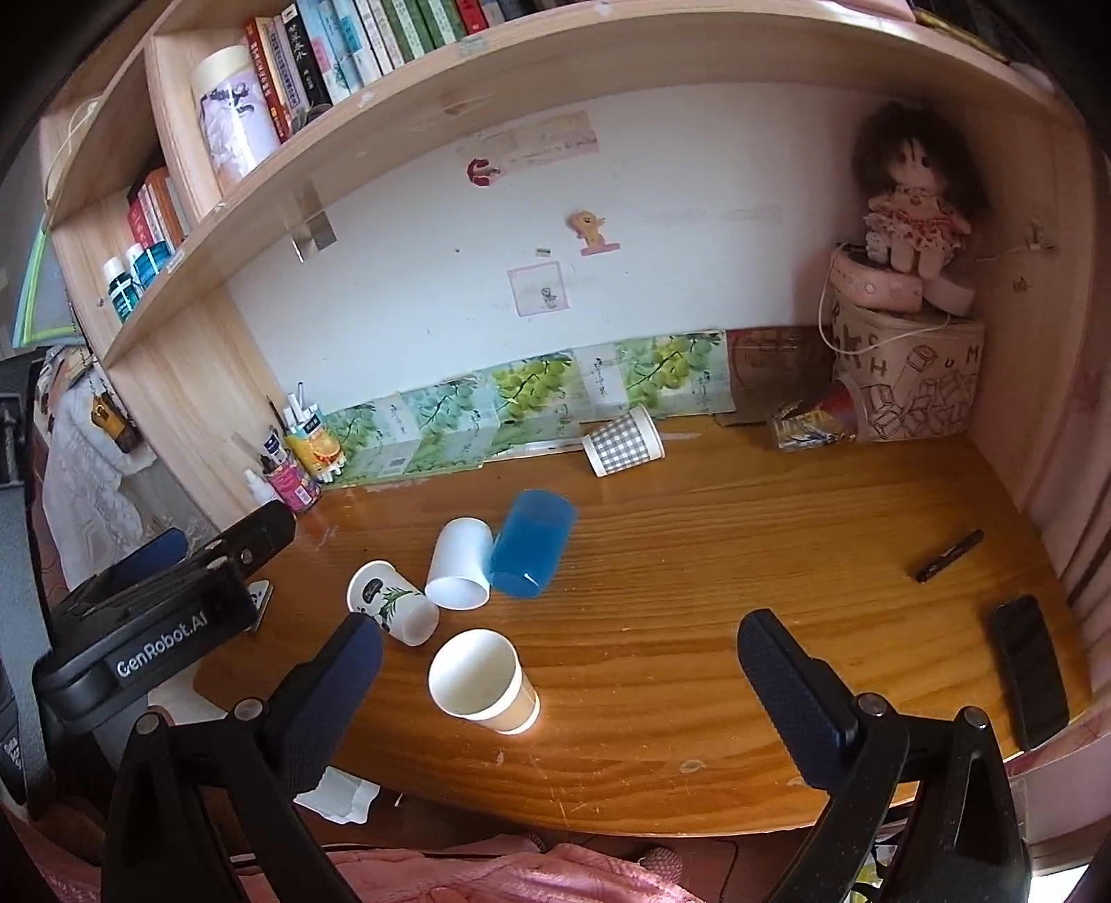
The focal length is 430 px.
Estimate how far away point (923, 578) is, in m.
0.290
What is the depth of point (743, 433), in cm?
51.4
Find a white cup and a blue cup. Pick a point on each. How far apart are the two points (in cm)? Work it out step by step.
White cup: pixel (457, 584), depth ≈ 41.5 cm
Blue cup: pixel (534, 534), depth ≈ 41.6 cm
Offset across the image ≈ 9.4 cm
Depth offset = 41.6 − 41.5 = 0.1 cm
Straight-line distance = √(offset across the image² + depth offset²) = √(9.4² + 0.1²) = 9.4 cm
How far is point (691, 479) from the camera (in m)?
0.481
